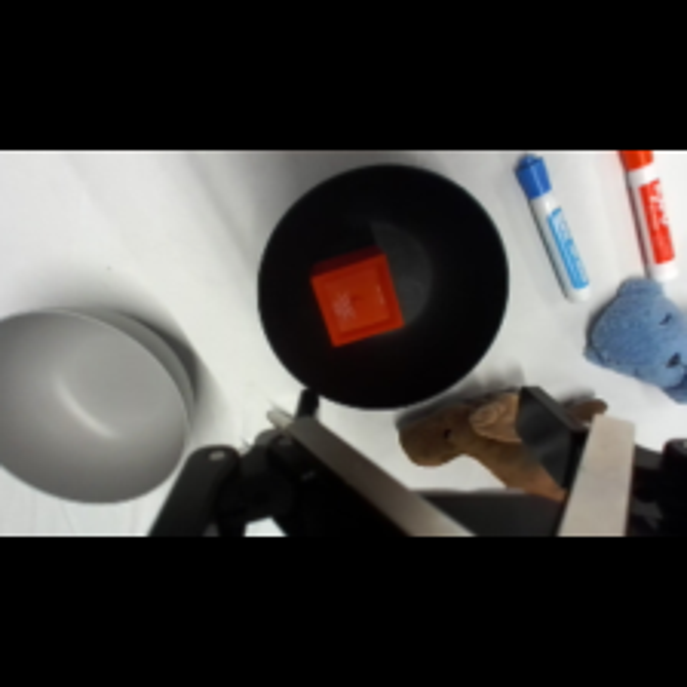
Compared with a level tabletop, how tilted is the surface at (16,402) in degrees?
Approx. 65 deg

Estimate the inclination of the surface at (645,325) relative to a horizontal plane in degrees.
Approx. 30 deg

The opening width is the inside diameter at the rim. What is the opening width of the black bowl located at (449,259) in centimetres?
Approx. 16cm

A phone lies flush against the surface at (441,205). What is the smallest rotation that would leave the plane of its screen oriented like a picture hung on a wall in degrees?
Approx. 24 deg

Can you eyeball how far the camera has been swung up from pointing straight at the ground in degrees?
Approx. 20 deg

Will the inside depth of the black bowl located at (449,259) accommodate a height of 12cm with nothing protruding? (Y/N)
N

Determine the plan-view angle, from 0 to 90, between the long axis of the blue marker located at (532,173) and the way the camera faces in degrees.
Approx. 33 deg

